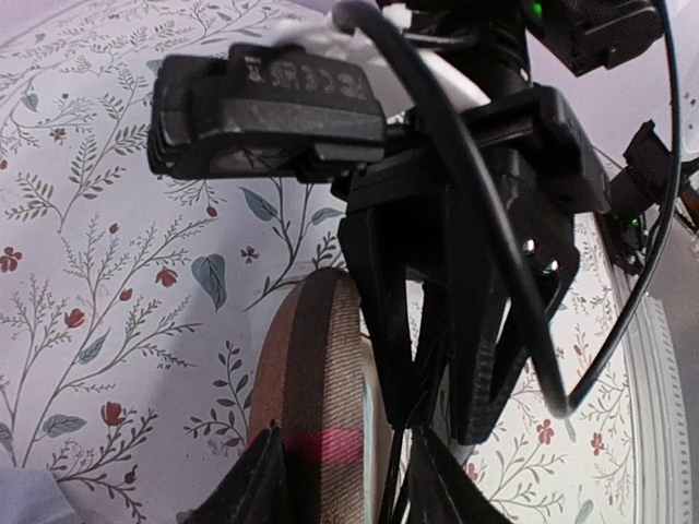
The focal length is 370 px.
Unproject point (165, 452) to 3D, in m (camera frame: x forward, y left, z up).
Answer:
(0.138, 0.081, -0.088)

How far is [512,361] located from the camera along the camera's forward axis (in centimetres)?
11.0

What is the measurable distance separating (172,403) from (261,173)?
4.84 inches

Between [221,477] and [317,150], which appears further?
[221,477]

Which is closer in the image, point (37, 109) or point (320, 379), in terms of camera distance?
point (320, 379)

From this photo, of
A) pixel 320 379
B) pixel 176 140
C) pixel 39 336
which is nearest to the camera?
pixel 176 140

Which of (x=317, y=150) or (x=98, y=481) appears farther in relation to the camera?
(x=98, y=481)

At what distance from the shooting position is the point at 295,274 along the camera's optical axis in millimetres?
214

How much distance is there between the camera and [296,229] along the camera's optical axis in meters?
0.231

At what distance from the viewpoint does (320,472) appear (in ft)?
0.273

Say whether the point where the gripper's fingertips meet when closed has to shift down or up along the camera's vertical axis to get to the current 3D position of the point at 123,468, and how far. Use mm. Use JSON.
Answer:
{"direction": "down", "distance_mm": 43}

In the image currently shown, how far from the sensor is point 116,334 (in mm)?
158

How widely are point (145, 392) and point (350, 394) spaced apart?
10.9 centimetres

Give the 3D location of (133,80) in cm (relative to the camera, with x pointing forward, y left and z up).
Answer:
(26.0, 18.3, 15.1)

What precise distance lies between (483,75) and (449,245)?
0.072 meters

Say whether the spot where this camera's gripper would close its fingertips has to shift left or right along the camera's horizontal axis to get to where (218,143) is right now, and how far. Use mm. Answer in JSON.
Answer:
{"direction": "left", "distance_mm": 25}

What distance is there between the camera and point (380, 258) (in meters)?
0.125

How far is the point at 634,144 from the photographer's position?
1.125 feet

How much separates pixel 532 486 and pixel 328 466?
0.592 feet

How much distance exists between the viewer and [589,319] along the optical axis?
28.7 centimetres

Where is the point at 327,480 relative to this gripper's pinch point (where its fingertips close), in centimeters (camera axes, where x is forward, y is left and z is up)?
(-1.1, 0.5, -0.5)

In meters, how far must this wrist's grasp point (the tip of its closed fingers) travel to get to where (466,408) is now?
0.036

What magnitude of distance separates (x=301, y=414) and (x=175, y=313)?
0.353ft

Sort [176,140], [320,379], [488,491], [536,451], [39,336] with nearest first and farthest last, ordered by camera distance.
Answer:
1. [176,140]
2. [320,379]
3. [39,336]
4. [488,491]
5. [536,451]

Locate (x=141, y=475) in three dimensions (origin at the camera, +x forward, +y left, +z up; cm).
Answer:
(12.8, 9.1, -9.7)

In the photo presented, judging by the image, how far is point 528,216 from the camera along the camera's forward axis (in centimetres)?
9.6

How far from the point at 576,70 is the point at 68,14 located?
50.9 centimetres
